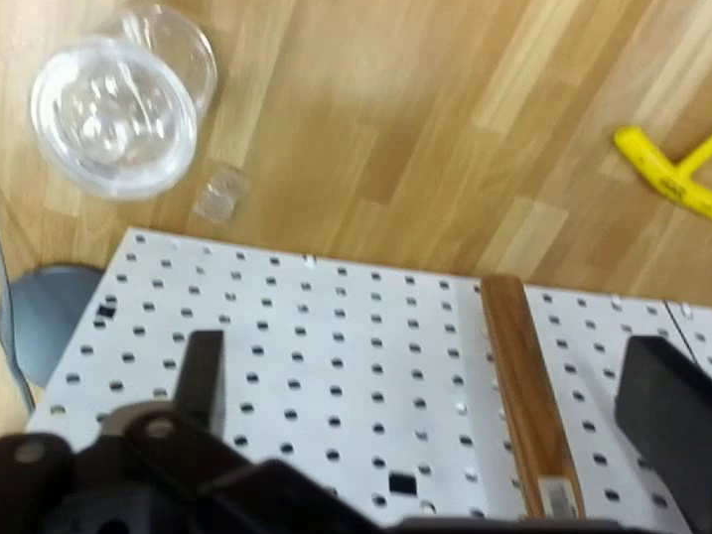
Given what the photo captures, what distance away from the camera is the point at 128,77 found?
387mm

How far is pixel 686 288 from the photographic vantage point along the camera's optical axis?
0.579 meters

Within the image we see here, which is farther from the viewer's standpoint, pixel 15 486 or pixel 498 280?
pixel 498 280

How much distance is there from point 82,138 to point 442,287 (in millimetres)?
284

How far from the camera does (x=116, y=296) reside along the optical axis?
479 millimetres

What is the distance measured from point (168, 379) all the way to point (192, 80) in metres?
0.184

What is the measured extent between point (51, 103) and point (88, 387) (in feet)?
0.533

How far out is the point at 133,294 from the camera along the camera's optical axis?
1.588 feet

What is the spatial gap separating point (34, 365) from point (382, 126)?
360mm

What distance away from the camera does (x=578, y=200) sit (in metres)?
0.532

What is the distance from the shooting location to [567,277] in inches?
22.53

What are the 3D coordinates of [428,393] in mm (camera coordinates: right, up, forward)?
(44, -79, 458)

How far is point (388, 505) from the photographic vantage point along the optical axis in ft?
1.254

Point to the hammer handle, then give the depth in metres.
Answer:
(529, 387), 0.422 metres

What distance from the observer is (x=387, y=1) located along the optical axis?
1.479 ft

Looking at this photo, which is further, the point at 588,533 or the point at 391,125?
the point at 391,125

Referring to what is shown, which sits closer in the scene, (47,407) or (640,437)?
(640,437)

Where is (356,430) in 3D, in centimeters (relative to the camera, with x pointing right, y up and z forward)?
(0.0, -9.5, 42.2)
